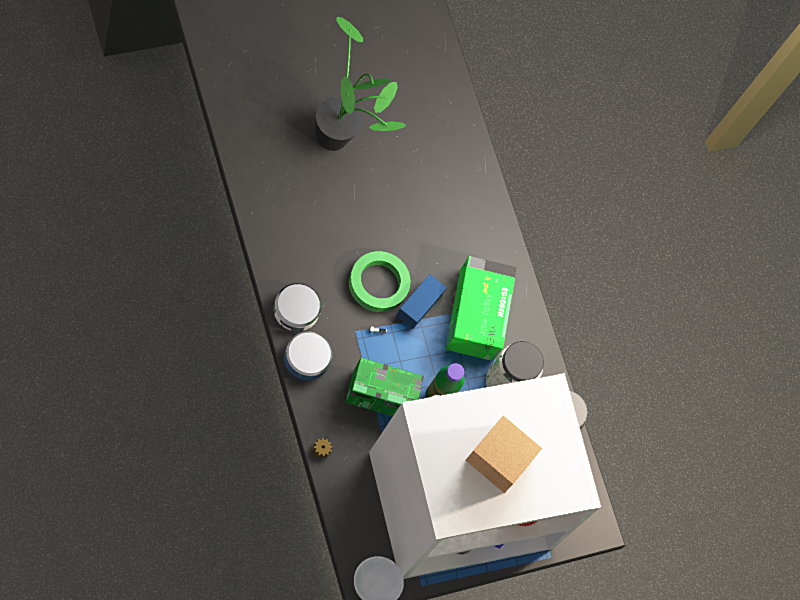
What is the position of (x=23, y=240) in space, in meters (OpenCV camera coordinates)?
(-0.856, -0.135, 4.751)

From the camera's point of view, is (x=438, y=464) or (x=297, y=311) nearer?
(x=438, y=464)

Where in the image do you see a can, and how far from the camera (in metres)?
(297, 307), 3.813 metres

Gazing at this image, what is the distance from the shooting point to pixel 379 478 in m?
3.74

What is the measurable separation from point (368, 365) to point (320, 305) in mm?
155

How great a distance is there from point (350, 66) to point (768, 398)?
1.52m

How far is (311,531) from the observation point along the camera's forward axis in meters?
4.65

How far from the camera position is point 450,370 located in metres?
3.71

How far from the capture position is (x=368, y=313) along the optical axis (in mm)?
3875

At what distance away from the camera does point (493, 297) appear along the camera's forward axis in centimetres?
385.4

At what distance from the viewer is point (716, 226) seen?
5119 mm

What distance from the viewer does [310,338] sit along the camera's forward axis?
379.7cm

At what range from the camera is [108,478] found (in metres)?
4.60

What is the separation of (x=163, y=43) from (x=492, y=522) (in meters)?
1.94

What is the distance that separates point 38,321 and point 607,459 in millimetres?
1342

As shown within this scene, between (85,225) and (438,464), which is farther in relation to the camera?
(85,225)

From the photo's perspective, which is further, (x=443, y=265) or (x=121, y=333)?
(x=121, y=333)

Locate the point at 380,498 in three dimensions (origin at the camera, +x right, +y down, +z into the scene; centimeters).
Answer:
(-3.5, 35.7, 375.4)
